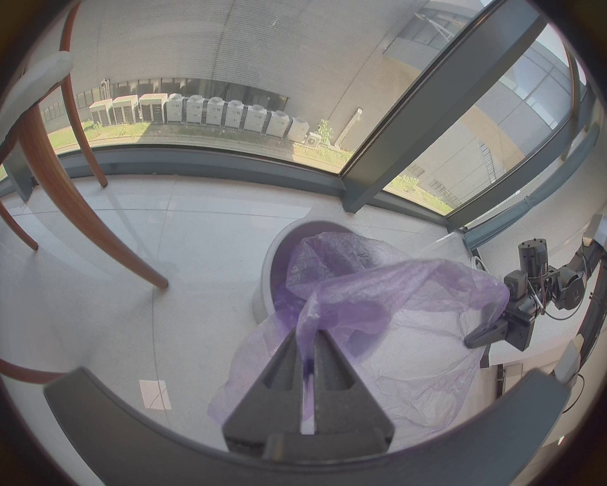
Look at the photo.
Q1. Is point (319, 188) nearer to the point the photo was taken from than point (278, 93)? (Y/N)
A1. N

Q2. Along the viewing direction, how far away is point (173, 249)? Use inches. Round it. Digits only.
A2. 13

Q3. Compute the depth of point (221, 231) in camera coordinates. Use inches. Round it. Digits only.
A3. 17

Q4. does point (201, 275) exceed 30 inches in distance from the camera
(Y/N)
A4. N

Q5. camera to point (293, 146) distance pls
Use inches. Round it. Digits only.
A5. 22

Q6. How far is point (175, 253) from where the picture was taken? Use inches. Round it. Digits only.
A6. 13

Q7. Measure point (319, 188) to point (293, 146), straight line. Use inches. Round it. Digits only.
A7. 7

